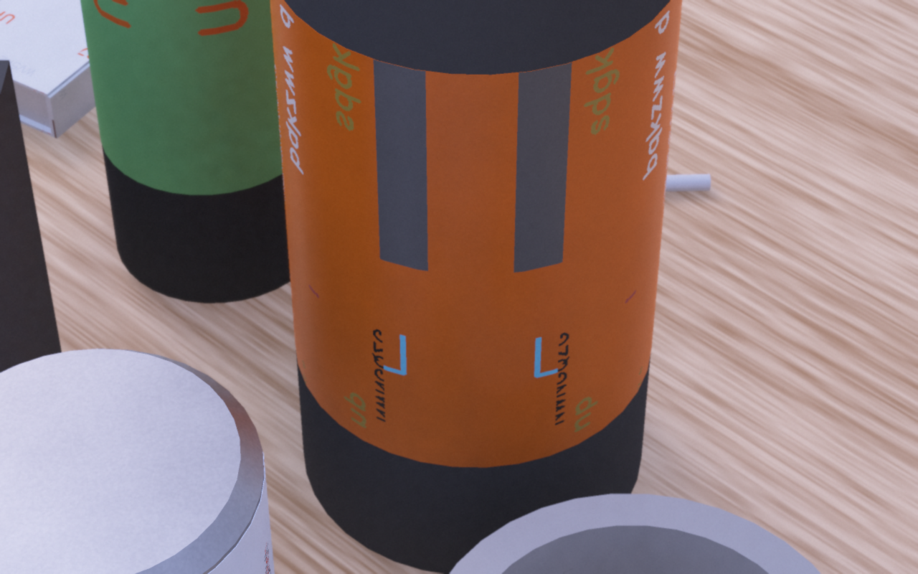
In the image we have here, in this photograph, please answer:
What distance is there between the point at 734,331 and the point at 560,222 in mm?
150

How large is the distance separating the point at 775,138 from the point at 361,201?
230mm

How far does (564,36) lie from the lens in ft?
1.375

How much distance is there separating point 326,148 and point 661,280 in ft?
0.583

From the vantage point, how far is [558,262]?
46.0 cm

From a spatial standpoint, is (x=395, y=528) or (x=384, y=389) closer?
(x=384, y=389)

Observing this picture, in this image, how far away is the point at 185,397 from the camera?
40.3 cm

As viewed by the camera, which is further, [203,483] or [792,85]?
[792,85]

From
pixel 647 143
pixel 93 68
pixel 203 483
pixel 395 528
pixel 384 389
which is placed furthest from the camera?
pixel 93 68

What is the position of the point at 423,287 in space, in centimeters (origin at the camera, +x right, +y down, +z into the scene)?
(-0.8, 0.0, 46.3)

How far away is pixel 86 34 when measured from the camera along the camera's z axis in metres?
0.558

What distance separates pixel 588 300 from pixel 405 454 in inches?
2.41

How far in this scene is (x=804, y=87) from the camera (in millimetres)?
668

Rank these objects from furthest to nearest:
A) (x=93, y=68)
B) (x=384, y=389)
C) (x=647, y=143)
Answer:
(x=93, y=68) → (x=384, y=389) → (x=647, y=143)

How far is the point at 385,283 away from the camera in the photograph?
466 millimetres

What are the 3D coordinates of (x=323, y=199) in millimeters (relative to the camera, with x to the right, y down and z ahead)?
(-29, -19, 463)

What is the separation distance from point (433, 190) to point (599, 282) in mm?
51

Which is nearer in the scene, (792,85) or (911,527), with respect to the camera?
(911,527)

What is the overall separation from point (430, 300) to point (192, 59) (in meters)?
0.113

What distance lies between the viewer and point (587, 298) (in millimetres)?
473

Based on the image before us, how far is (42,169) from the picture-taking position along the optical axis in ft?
2.098

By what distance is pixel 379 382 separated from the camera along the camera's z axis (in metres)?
0.489

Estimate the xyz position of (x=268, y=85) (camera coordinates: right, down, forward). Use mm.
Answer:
(-49, -52, 554)
